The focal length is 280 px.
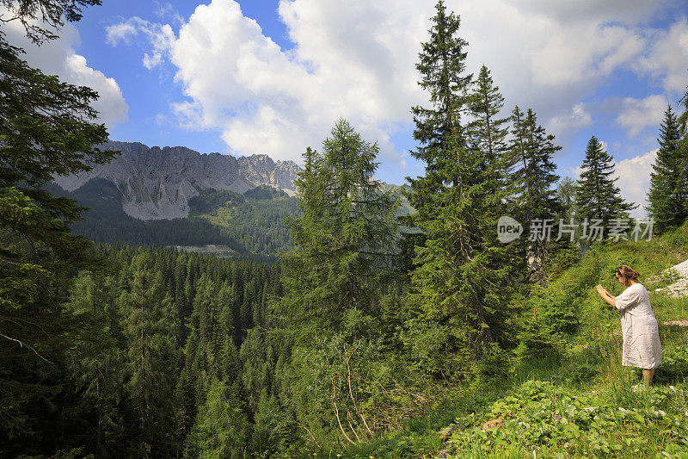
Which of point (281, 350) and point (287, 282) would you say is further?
point (281, 350)

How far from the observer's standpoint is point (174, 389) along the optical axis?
27.1m

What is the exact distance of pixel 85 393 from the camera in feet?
60.3

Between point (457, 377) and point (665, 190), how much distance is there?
32306 mm

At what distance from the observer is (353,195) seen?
12266mm

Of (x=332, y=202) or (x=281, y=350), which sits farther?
(x=281, y=350)

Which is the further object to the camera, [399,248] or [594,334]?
[399,248]

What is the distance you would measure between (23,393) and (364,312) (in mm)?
9856

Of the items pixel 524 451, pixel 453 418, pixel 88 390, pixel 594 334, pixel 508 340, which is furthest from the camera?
pixel 88 390

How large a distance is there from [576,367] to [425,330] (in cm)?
582

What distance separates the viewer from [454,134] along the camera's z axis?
1173cm

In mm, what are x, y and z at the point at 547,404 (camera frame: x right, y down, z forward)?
(2786, 2391, 3828)

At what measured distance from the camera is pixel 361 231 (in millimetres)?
11625

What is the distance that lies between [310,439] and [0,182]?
30.4 feet

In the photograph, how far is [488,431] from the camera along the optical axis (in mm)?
3795

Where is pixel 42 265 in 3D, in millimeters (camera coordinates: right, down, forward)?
(-5447, 653, 5051)

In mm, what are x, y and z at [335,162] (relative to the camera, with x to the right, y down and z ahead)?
(-368, -3025, 12602)

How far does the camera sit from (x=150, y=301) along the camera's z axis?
75.6 feet

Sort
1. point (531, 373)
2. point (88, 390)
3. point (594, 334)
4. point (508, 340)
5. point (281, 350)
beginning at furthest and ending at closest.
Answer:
point (281, 350) > point (88, 390) > point (508, 340) > point (594, 334) > point (531, 373)

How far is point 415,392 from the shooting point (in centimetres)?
855

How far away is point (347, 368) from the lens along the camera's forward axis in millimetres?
8258

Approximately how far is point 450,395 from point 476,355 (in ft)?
13.9

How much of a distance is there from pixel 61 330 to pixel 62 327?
47 mm
